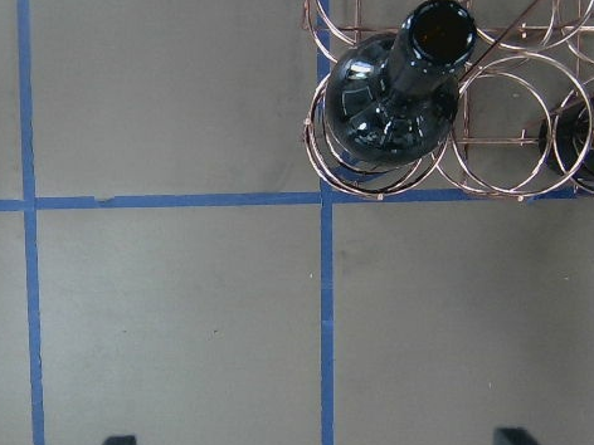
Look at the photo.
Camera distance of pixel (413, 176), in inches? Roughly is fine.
approximately 18 inches
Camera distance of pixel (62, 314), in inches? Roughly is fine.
approximately 19 inches
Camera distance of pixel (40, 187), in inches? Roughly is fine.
approximately 19 inches
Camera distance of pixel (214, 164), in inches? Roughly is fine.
approximately 19 inches
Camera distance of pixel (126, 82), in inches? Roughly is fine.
approximately 18 inches
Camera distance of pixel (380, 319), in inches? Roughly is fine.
approximately 19 inches
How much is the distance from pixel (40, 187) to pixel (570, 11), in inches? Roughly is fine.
approximately 18 inches
